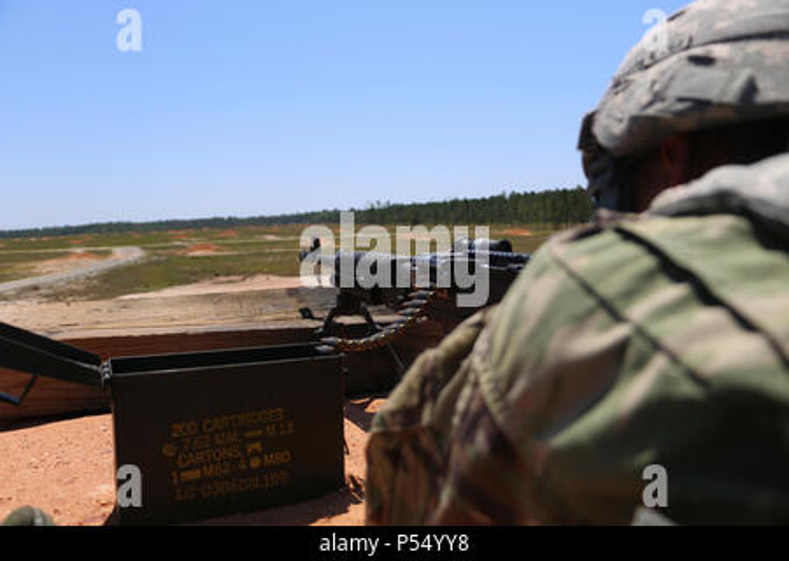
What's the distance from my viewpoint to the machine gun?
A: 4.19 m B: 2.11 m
B: 2.11 m
